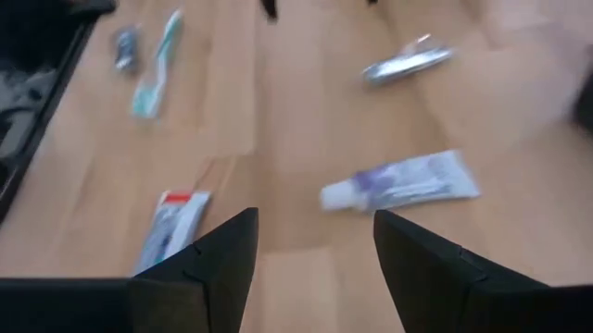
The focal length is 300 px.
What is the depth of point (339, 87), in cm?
25.7
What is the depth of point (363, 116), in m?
0.238
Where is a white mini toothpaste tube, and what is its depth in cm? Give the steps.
Pixel: (431, 177)
Opposite edges: (320, 192), (469, 173)
Apparent size = √((469 − 320)² + (192 − 173)²) = 150 px
Physical size ≈ 10.2 cm
Depth = focal length × physical size ÷ apparent size = 300 × 10.2 ÷ 150 = 20.4 cm
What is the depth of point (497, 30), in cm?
27.3
